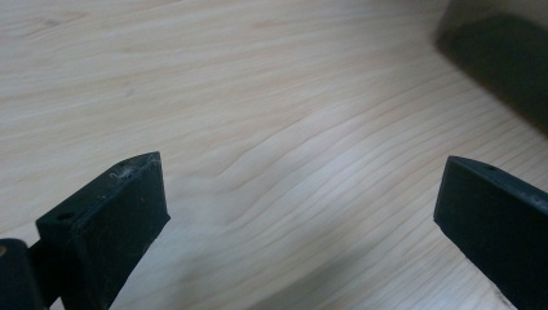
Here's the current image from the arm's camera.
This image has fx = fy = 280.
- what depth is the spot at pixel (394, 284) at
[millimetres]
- It's about 117 millimetres away.
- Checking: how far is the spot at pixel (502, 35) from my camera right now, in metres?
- That's 0.233 metres.
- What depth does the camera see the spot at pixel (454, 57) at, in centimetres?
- Close to 21.0 centimetres.
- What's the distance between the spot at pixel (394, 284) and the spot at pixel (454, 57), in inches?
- About 7.1 inches apart.
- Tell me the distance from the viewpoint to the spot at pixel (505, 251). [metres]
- That's 0.069 metres.
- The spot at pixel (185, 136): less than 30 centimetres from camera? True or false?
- True.
